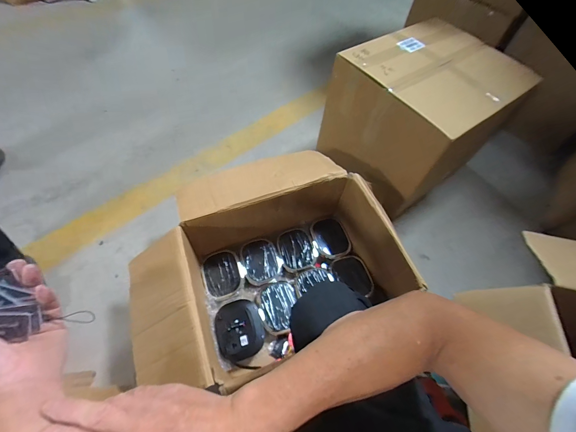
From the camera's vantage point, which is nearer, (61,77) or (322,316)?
(322,316)

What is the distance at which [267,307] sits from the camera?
731mm

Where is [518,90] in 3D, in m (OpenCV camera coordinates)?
(0.559, -0.304, 0.660)

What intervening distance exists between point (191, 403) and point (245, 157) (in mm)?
896

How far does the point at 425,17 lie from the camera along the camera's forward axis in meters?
1.087

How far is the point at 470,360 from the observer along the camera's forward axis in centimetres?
26.3

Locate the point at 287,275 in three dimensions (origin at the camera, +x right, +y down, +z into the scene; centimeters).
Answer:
(-0.1, 17.2, 78.2)

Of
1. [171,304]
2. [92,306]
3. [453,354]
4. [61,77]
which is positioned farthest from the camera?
[61,77]

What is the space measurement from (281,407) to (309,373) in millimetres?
40

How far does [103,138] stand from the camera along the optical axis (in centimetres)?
111.3

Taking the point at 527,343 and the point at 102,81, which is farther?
the point at 102,81

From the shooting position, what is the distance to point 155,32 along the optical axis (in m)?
1.376

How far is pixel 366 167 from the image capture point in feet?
2.866

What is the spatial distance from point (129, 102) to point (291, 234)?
102.1 centimetres

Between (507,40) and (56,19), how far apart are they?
1897 millimetres

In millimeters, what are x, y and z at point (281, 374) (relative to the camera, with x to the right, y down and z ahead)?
(-7, 164, 282)

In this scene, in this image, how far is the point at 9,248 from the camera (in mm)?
684

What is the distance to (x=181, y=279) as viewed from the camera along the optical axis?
56.4 cm

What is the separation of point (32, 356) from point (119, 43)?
1.515m

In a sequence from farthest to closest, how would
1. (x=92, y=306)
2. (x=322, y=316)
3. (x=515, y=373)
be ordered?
(x=92, y=306) > (x=322, y=316) > (x=515, y=373)

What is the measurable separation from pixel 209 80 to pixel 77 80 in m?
0.558

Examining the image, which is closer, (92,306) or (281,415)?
(281,415)

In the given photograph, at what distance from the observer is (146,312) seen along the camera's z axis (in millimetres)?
561
